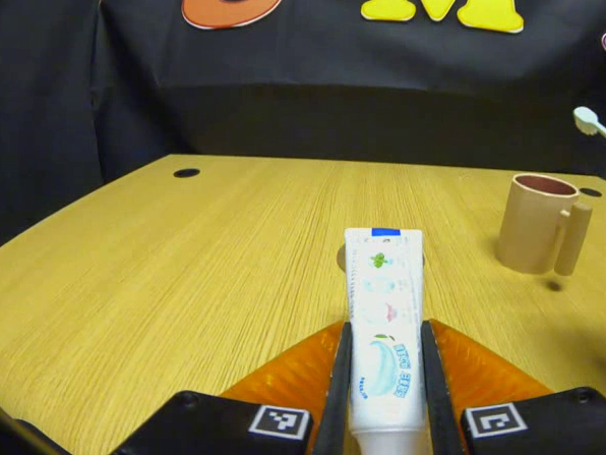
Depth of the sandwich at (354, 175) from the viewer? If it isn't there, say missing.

missing

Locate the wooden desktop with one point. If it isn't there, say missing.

(148, 278)

